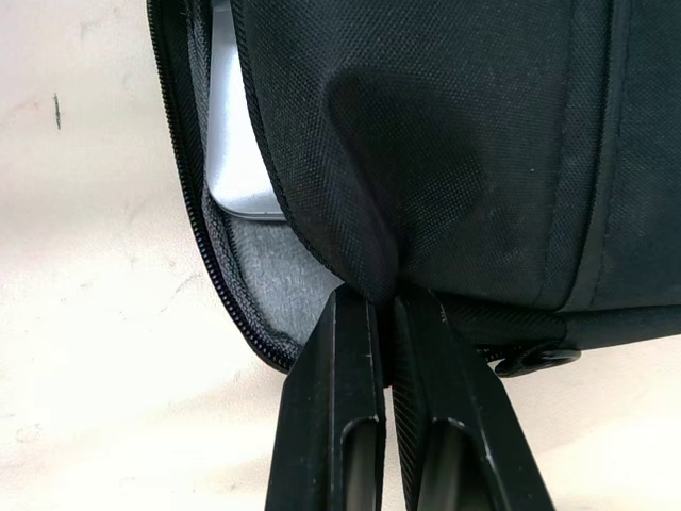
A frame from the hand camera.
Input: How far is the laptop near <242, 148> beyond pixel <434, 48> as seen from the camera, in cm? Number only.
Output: 3.2
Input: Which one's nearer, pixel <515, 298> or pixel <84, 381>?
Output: pixel <515, 298>
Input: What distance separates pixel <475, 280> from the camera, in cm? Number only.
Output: 10.0
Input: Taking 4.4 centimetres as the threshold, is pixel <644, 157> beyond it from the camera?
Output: Yep.
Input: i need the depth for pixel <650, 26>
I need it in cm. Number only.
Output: 9.9
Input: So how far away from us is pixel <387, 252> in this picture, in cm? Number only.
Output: 8.5
